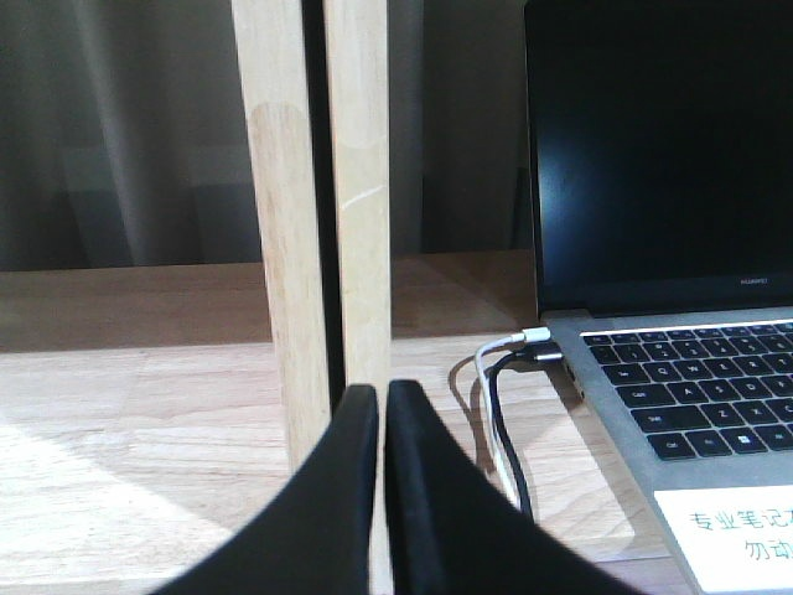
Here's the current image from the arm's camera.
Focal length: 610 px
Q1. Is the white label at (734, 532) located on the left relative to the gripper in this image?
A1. Nope

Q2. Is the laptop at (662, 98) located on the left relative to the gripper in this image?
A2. Nope

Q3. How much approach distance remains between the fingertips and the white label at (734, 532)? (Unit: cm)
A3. About 10.4 cm along the axis.

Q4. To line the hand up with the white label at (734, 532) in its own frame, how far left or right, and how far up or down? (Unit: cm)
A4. The gripper should go 15.5 cm right and 13.2 cm down.

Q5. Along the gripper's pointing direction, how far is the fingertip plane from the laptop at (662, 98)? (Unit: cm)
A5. I'd say 32.5 cm.

